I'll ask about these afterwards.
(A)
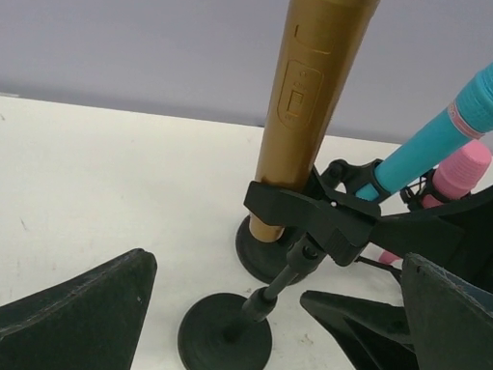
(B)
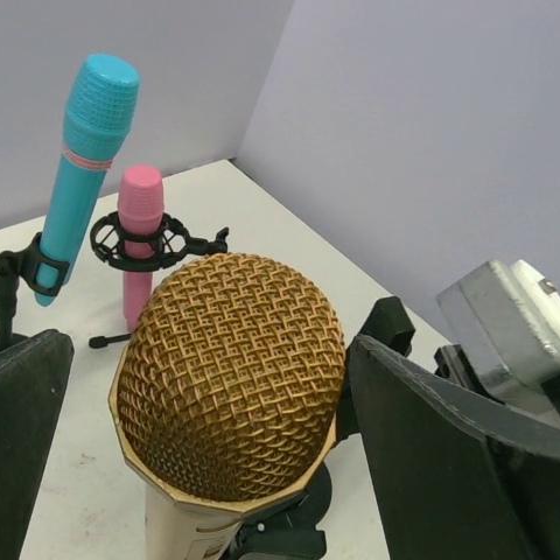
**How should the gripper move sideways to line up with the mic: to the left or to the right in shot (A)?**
Right

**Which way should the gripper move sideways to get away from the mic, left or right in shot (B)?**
Right

